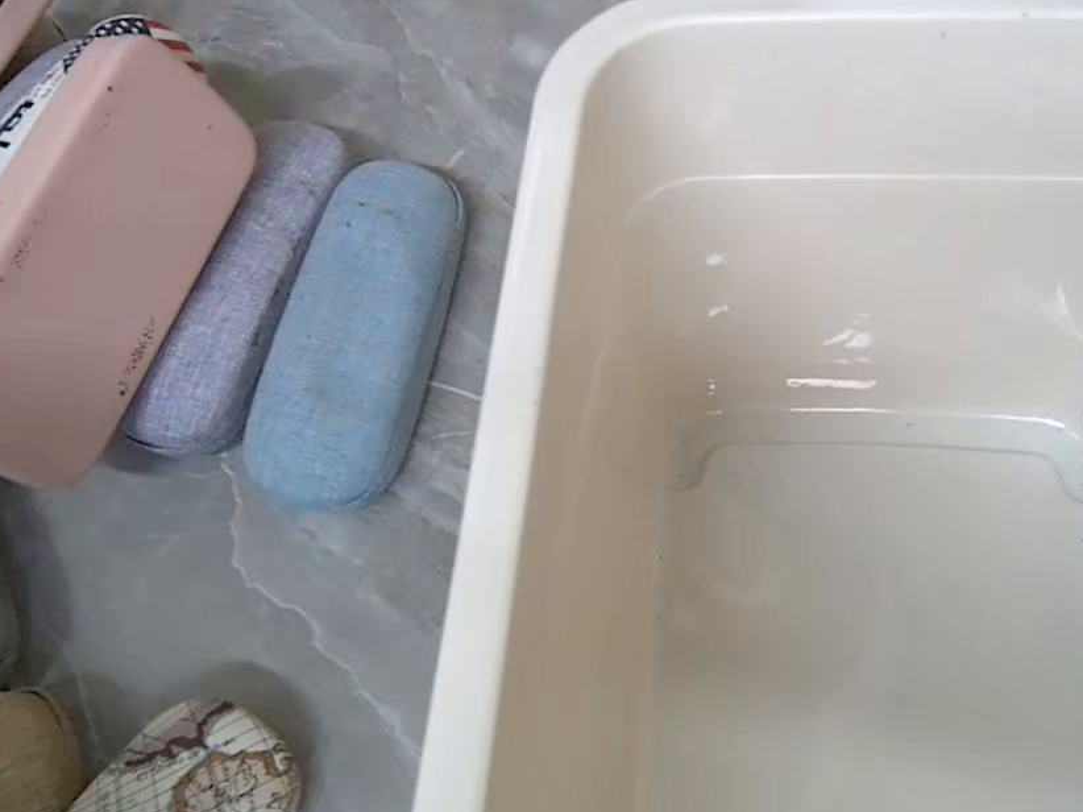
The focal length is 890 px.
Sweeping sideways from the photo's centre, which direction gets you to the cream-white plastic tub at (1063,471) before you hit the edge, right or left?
Right.

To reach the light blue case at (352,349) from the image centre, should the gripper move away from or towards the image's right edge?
Away from.

